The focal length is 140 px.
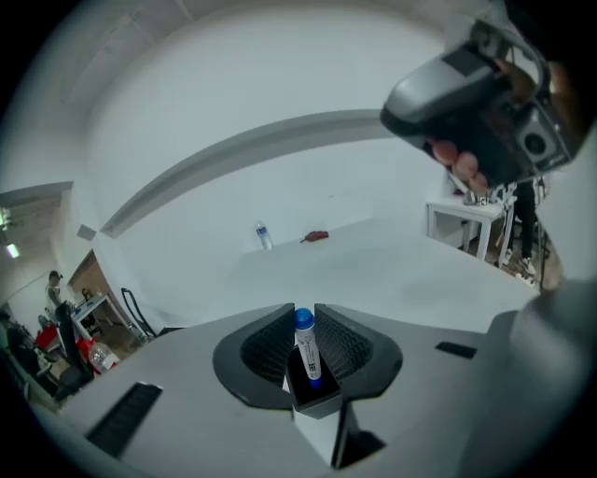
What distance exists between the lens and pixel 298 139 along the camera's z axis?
0.72 metres

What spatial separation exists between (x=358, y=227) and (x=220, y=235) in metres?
0.87

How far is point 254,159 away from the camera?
73.1 cm

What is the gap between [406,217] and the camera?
0.92 metres

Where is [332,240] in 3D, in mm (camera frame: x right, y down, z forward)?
(175, 14, 734)

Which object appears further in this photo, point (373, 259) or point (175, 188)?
point (175, 188)

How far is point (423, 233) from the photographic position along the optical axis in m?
0.97

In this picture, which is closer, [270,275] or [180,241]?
[270,275]

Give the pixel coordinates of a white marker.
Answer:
(309, 355)

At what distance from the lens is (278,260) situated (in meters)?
0.68

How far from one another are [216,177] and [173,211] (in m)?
0.41

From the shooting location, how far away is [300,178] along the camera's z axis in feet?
2.59

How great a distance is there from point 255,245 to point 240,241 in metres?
0.10

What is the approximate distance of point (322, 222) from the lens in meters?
0.89

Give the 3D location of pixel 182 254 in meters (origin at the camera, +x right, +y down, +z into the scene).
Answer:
(-0.875, 0.124, 0.871)

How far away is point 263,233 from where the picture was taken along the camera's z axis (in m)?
0.83

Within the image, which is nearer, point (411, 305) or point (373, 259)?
point (411, 305)

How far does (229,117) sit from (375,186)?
94.2 cm
